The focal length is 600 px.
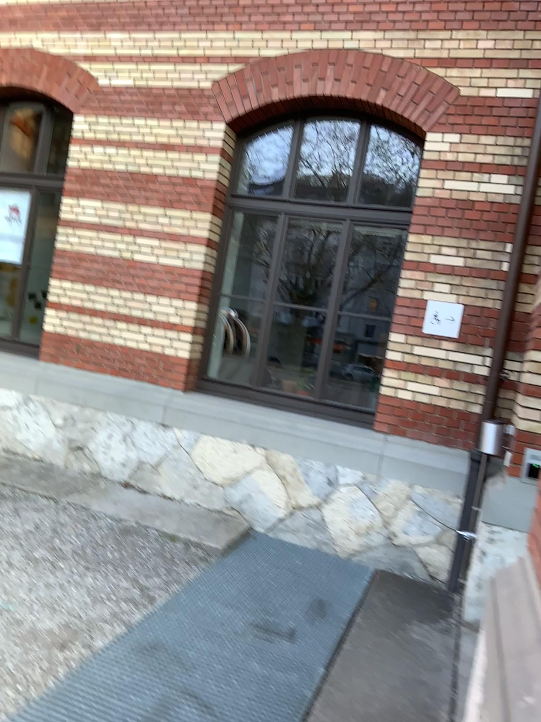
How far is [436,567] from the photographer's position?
442cm

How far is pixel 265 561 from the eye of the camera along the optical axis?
433 cm

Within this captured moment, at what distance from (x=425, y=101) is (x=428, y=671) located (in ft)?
12.9

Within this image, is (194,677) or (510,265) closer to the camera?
(194,677)

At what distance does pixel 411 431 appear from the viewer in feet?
15.1

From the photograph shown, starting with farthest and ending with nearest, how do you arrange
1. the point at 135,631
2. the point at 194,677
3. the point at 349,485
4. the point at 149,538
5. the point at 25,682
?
1. the point at 349,485
2. the point at 149,538
3. the point at 135,631
4. the point at 194,677
5. the point at 25,682

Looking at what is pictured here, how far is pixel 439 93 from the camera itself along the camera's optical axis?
4590 mm

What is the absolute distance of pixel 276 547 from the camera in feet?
15.2

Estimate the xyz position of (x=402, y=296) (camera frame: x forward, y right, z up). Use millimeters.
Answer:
(4641, 1034, 441)

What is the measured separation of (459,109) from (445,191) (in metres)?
0.62

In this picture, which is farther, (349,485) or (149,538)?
(349,485)

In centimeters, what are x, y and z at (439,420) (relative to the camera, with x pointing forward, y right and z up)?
(453, 129, -51)

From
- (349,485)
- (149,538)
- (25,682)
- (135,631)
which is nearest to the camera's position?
(25,682)

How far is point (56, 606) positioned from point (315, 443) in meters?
2.25

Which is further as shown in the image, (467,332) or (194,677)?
(467,332)

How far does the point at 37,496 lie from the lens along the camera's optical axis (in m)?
4.67

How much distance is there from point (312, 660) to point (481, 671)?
4.42 feet

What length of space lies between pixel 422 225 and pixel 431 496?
205 centimetres

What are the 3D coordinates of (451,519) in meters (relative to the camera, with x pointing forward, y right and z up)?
(4.39, 1.33, -1.22)

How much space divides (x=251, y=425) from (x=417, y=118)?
277 centimetres

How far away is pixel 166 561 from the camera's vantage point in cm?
401

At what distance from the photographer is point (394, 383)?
15.2ft

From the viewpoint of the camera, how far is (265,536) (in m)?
4.83
